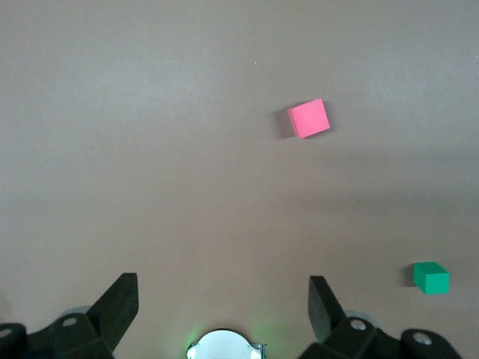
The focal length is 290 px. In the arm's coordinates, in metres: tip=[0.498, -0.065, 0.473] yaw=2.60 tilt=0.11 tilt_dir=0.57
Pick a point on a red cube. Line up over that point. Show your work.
Red cube: at (309, 117)
Spot straight below the gripper: (247, 170)
Offset right in the picture: about 0.120 m
Offset up in the picture: about 0.109 m
Picture right, in the arm's axes = (cos(yaw), sin(yaw)) = (cos(2.60), sin(2.60)) = (-0.857, 0.516)
Picture up, in the arm's axes = (-sin(yaw), cos(yaw)) = (-0.516, -0.857)
Move = offset right * picture right + offset up * picture up = 0.120 * (-0.857, 0.516) + 0.109 * (-0.516, -0.857) = (-0.159, -0.031) m
Target = tip + move = (0.498, -0.065) + (-0.159, -0.031) = (0.339, -0.096) m
Distance to move = sqrt((-0.159)^2 + (-0.031)^2) = 0.162 m
Lined up before the move (within 0.02 m)? 0.162 >= 0.02, so no
